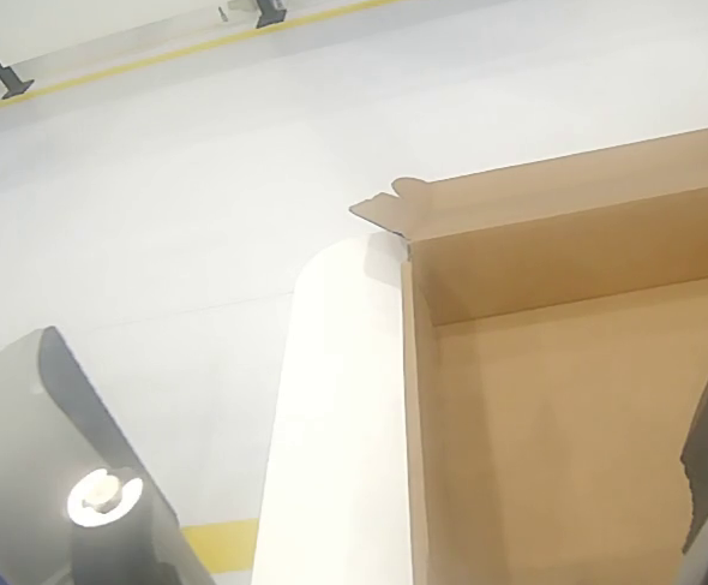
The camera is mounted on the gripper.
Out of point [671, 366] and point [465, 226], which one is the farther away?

point [465, 226]

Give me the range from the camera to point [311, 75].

roughly 2.47 metres

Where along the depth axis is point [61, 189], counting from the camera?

roughly 2.40 metres

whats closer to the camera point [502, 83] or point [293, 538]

point [293, 538]

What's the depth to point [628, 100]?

roughly 1.72 metres

